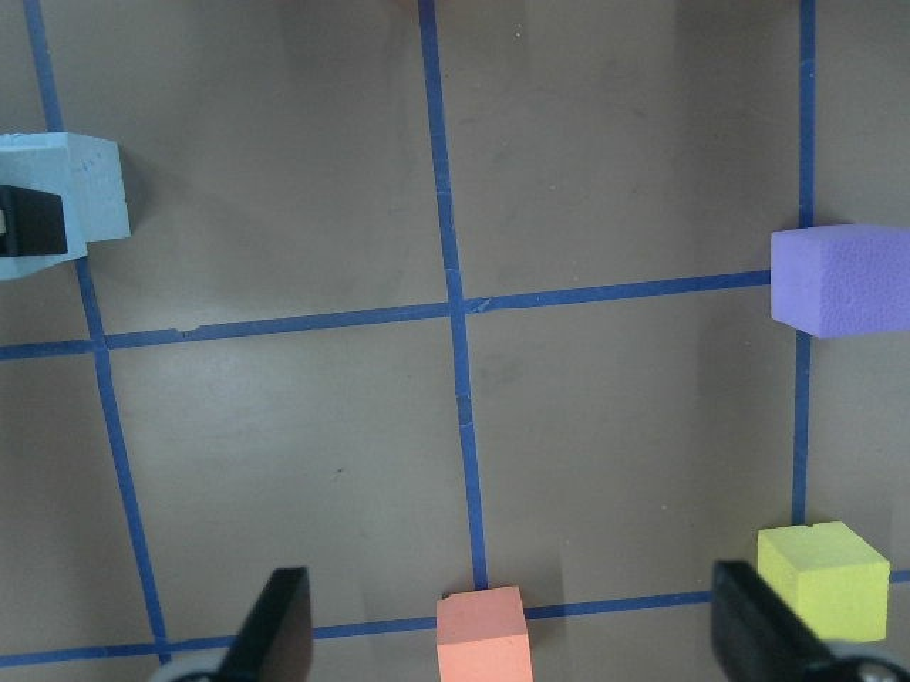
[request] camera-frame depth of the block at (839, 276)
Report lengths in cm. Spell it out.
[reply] thirty-eight centimetres
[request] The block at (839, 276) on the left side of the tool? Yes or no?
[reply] no
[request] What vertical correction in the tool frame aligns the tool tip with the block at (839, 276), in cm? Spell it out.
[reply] up: seven centimetres
